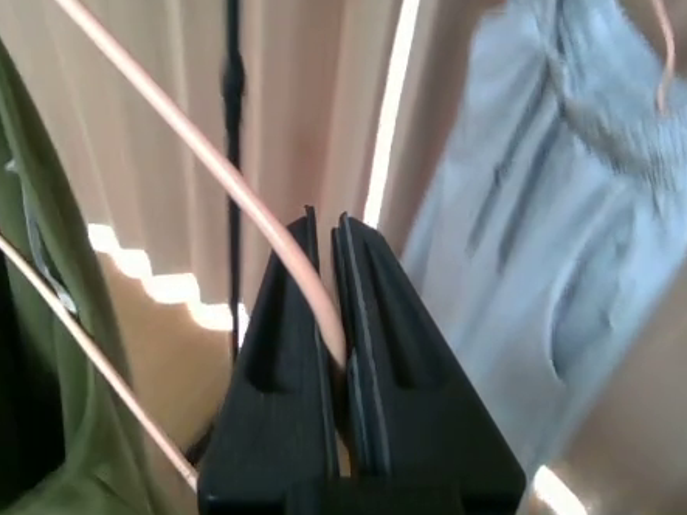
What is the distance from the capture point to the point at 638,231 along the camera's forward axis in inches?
13.02

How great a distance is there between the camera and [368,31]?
657 millimetres

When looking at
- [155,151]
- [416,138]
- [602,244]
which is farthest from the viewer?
[155,151]

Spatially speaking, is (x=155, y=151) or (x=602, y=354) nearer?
(x=602, y=354)

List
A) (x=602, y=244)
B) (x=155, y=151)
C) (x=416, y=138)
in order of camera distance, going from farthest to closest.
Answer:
1. (x=155, y=151)
2. (x=416, y=138)
3. (x=602, y=244)

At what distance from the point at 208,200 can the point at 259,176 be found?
164 mm

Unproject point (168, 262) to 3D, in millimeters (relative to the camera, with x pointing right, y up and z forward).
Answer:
(-468, -14, 1304)

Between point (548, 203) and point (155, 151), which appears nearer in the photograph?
point (548, 203)

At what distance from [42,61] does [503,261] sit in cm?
98.1

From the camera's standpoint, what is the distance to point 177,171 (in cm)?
106.9

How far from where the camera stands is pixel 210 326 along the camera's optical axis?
130.6cm

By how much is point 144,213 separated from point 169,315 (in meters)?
0.306

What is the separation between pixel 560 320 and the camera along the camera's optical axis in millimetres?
366

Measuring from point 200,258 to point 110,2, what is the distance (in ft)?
1.893

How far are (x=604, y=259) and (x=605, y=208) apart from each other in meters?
0.034

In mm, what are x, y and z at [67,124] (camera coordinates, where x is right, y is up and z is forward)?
(-622, 300, 1073)

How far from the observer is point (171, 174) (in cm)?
107.7

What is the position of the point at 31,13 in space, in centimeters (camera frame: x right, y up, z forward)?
(-58.8, 46.3, 88.7)

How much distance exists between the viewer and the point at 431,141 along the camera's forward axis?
2.348ft

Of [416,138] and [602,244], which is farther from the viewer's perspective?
[416,138]

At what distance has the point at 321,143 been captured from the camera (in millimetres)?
816

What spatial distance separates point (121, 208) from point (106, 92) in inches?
12.23

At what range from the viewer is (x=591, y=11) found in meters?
0.427
